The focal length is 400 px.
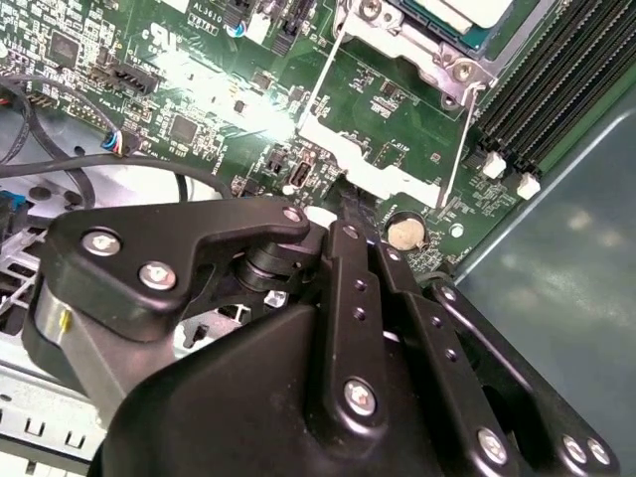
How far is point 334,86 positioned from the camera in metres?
0.174

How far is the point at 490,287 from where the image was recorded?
0.196 metres

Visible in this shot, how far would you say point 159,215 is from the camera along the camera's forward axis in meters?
0.086

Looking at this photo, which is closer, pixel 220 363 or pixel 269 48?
pixel 220 363

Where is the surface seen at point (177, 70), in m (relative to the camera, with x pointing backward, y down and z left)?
(-0.173, -0.074, 0.061)

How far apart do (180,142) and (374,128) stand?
0.093 metres

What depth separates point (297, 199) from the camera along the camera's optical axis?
0.206 m

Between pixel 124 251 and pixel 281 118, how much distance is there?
4.99 inches

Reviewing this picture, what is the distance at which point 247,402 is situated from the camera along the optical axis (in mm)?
61

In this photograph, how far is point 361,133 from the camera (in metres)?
0.185

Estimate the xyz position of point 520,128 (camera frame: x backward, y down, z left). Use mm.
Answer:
(-175, -48, -91)

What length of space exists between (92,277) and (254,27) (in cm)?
11.9

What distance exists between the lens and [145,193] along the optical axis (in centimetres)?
22.3

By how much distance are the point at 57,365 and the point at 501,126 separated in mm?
184

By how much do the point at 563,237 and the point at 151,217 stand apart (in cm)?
16.5

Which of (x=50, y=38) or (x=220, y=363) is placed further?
(x=50, y=38)

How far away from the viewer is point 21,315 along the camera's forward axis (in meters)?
0.170

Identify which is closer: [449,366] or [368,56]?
[449,366]

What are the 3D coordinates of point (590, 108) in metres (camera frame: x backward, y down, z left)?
(-0.172, -0.056, -0.121)

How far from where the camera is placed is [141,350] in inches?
2.67

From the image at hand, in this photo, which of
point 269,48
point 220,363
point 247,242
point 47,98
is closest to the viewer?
point 220,363

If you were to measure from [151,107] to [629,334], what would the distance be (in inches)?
8.47

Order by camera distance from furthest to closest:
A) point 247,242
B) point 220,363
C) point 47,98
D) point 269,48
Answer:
point 47,98
point 269,48
point 247,242
point 220,363
